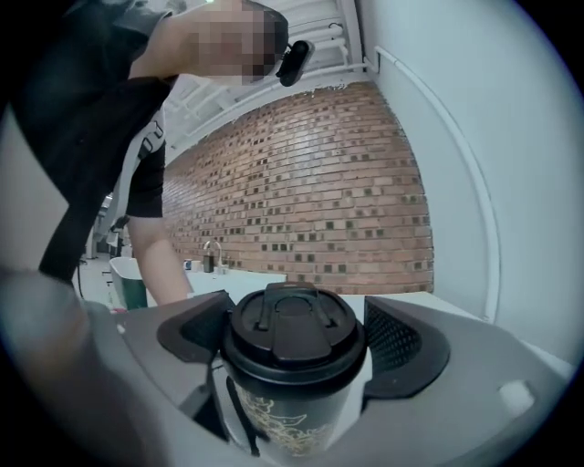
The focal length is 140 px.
The camera is separated from the spot at pixel (380, 253) by 64.7 cm.
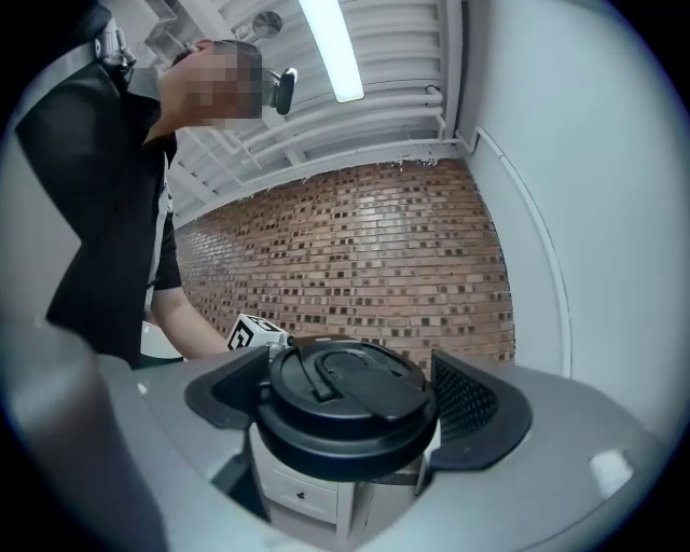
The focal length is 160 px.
The camera is separated from the spot at pixel (224, 143) by 114.2 cm.
